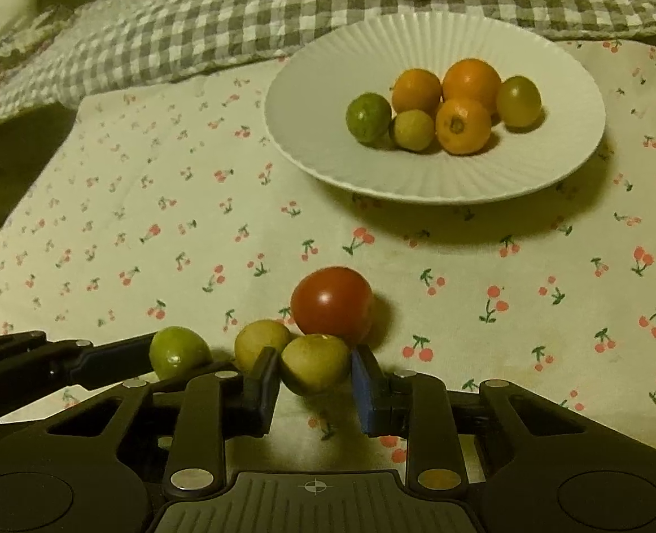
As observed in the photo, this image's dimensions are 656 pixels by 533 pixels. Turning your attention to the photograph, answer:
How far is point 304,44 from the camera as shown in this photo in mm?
358

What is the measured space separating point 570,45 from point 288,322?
0.318 m

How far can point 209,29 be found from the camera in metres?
0.385

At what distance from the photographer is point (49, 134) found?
0.543 metres

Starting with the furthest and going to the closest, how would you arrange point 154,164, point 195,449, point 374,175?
point 154,164, point 374,175, point 195,449

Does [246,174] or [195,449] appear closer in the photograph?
[195,449]

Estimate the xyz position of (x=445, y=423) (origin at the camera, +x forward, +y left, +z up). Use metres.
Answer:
(0.076, -0.023, -0.031)

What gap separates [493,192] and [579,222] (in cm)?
6.5

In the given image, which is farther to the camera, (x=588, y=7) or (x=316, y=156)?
(x=588, y=7)

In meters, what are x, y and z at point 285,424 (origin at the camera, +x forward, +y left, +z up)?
(0.180, 0.019, -0.071)

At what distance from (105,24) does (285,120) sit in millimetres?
450

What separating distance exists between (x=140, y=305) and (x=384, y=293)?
0.150 m

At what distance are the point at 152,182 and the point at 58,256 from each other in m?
0.101

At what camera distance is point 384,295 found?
20.6cm

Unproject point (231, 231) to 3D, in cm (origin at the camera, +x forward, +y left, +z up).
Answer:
(26.1, 6.1, 2.2)

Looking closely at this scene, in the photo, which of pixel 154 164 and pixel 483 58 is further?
pixel 154 164

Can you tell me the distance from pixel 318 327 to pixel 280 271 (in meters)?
0.059

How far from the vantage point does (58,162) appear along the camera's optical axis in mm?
399

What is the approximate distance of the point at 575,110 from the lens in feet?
0.690

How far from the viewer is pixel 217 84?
0.389m

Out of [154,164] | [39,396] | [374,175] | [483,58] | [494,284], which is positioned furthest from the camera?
[154,164]

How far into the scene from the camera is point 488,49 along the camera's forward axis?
10.65 inches

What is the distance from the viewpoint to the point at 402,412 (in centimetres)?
9.4
